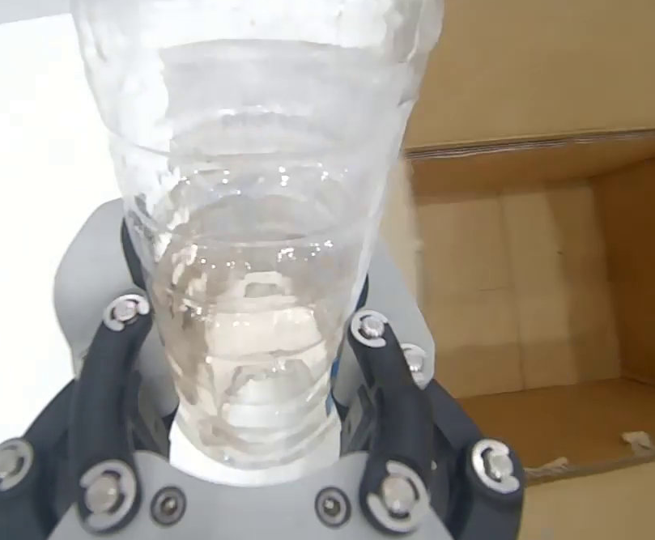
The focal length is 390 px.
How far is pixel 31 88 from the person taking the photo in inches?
14.94

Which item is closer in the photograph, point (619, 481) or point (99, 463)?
point (99, 463)

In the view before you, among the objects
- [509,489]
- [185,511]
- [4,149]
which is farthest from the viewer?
[4,149]

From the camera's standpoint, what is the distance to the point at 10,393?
37.5 centimetres

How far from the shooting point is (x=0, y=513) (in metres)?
0.059

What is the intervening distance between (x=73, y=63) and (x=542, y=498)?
59.5cm

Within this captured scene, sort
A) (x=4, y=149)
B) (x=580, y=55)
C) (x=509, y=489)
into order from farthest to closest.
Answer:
(x=4, y=149), (x=580, y=55), (x=509, y=489)

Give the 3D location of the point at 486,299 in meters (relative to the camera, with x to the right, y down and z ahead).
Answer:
(0.170, 0.031, 0.458)

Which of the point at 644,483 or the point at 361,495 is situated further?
the point at 644,483

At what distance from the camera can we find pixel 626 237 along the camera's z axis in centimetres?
44.0

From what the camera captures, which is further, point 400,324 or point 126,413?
point 400,324

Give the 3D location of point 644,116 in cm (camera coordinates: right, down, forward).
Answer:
(22.6, -10.9, 29.5)

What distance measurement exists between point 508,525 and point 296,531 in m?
0.039

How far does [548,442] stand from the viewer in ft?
1.106

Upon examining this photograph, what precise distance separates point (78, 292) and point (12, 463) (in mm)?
42

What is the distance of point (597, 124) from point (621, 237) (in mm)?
207

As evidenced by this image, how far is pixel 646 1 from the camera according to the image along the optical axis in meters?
0.239

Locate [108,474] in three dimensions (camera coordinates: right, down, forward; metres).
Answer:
(-0.035, 0.033, 0.059)

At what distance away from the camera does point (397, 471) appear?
6.7 centimetres

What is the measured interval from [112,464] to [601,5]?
1.074 feet

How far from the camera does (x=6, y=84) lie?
37.4cm

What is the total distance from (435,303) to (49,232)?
43.8 centimetres

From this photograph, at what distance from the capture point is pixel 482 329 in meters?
0.457
